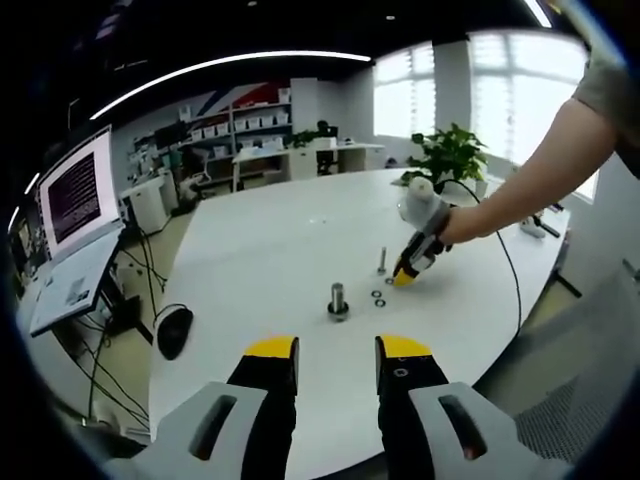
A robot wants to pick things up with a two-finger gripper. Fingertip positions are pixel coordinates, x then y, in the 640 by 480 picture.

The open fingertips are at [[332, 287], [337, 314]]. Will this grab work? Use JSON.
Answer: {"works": true}

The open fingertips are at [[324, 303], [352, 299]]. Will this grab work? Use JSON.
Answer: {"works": true}

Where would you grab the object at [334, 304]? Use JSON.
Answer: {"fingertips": [[327, 301], [348, 301]]}

